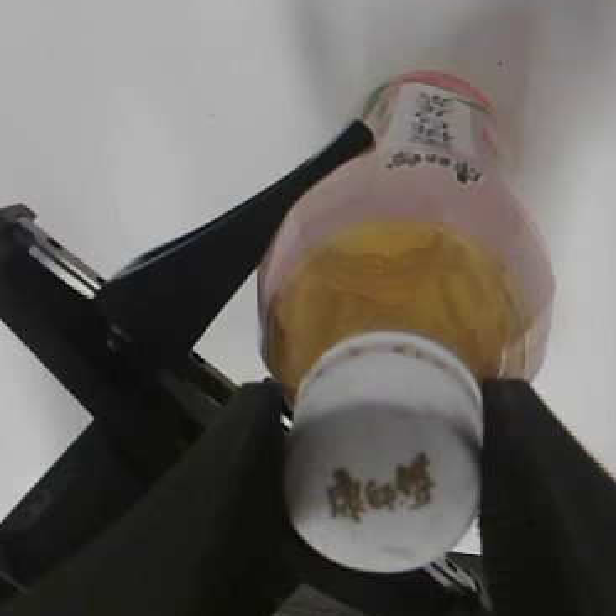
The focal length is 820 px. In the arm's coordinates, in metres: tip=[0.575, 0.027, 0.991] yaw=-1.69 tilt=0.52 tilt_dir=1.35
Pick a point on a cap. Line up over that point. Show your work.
Cap: at (385, 475)
Spot straight below the gripper: (385, 444)
Error right in the image: about 0.005 m
Error up in the image: about 0.003 m
Image right, in the arm's axes = (cos(yaw), sin(yaw)) = (cos(-1.69), sin(-1.69)) = (-0.119, -0.993)
Image up, in the arm's axes = (-sin(yaw), cos(yaw)) = (0.993, -0.119)
Move = error right * image right + error up * image up = 0.005 * (-0.119, -0.993) + 0.003 * (0.993, -0.119) = (0.002, -0.005) m
Goal = tip + move = (0.575, 0.027) + (0.002, -0.005) = (0.577, 0.022) m
Length of the move = sqrt(0.002^2 + (-0.005)^2) = 0.005 m
Lined up already (within 0.02 m)? 0.005 < 0.02, so yes
